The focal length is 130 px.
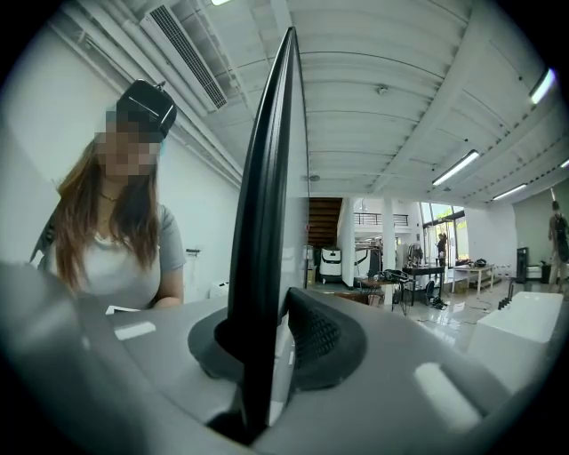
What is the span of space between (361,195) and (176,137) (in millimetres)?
3405

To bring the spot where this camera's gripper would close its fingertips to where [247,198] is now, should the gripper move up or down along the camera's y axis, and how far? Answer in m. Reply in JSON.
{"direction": "up", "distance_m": 0.067}

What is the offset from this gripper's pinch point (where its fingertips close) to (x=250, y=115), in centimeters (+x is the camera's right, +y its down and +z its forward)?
(-39.6, -137.4, 122.7)

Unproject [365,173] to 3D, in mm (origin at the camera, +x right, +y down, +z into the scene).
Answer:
(1495, -936, 2131)

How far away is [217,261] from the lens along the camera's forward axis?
213.6 centimetres

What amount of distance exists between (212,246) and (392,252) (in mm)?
3433

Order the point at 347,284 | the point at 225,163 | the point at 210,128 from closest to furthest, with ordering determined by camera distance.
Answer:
the point at 210,128 < the point at 225,163 < the point at 347,284

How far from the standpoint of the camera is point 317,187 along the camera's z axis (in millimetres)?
2942

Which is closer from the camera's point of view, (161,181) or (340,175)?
(161,181)

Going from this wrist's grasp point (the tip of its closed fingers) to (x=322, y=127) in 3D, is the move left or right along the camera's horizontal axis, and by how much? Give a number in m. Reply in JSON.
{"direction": "right", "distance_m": 0.494}

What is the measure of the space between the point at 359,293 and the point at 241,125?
11.183 feet

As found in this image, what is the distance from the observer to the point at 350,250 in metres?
2.791

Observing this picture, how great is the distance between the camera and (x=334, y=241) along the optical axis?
3851 mm

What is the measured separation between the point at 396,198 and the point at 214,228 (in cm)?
378.8

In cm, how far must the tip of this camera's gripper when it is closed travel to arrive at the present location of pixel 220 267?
248.1

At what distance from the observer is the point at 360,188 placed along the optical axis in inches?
106.81

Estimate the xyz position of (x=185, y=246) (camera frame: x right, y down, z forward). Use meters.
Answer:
(-1.305, 0.287, 1.540)

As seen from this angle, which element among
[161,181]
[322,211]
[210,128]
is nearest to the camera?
[161,181]

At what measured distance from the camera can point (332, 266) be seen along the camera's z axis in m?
3.297

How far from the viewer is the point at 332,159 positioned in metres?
2.057

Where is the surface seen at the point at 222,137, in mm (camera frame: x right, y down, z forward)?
(-892, -1288, 1662)

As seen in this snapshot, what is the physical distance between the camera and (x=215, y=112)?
1.225m

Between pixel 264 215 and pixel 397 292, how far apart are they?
11.198 feet

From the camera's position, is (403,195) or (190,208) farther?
(403,195)

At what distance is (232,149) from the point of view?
1.957 m

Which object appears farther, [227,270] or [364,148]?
[227,270]

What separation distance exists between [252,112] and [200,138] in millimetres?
709
